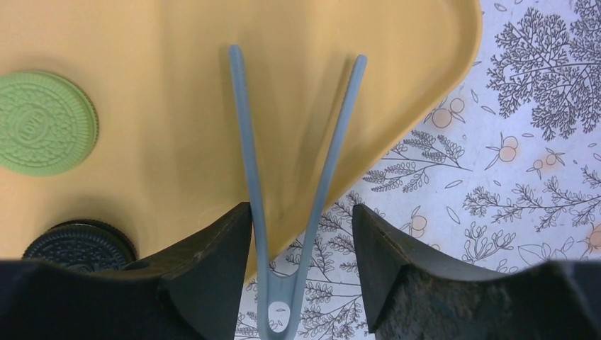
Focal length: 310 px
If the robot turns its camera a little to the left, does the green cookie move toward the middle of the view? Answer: yes
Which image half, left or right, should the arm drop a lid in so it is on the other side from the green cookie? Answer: right
